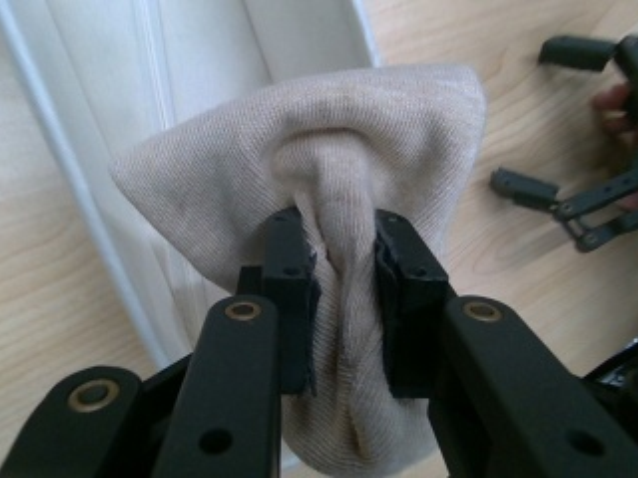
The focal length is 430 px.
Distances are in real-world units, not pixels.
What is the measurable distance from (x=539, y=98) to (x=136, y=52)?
0.892 ft

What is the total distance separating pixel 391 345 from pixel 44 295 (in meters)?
0.189

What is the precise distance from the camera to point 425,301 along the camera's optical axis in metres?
0.081

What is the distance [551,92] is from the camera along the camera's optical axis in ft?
1.062

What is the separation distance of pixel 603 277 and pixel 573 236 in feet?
0.370

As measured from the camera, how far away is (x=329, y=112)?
94 mm

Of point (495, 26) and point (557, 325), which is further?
point (557, 325)

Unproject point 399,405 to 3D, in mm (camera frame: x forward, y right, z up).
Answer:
(90, 17, -34)

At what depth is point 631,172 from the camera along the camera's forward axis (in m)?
0.268

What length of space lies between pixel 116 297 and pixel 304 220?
15.8 centimetres

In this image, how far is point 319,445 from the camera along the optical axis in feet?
0.305

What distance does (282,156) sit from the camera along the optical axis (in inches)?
3.93

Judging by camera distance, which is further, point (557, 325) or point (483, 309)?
point (557, 325)

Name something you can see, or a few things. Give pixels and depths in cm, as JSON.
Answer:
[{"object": "beige knitted cloth", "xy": [337, 188], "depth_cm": 9.3}]

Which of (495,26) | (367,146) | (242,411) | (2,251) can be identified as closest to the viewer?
(242,411)

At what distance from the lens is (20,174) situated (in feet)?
0.640

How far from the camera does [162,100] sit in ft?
0.701

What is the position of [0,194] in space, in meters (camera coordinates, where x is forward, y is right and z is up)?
(0.192, -0.149, 0.021)
